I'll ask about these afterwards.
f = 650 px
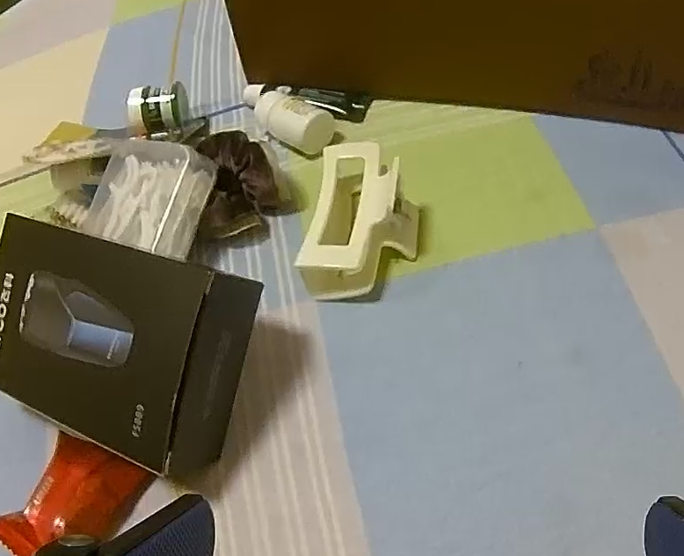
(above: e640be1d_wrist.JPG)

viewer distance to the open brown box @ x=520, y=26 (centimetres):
33.0
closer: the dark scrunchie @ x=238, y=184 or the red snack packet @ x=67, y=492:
red snack packet
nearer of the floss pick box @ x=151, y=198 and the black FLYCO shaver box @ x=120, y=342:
black FLYCO shaver box
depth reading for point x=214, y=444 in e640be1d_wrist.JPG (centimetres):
26.1
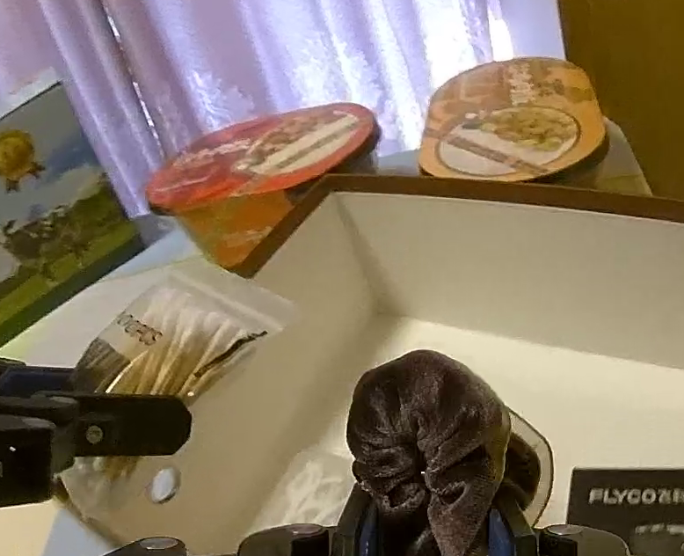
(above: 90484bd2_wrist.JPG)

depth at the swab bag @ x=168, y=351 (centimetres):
19.6
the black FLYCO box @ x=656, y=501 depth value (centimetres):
23.9
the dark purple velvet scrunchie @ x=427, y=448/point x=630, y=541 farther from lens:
point x=630, y=541
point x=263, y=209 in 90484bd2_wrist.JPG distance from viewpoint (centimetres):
49.5
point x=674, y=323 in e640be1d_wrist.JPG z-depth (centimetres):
27.4
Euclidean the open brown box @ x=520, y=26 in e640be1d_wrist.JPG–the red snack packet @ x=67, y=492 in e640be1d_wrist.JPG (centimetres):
31.6
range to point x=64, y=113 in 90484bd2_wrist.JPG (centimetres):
55.5
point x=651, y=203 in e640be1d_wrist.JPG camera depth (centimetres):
32.2
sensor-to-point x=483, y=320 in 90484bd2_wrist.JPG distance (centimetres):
40.3
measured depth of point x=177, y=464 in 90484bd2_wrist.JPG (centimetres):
32.2
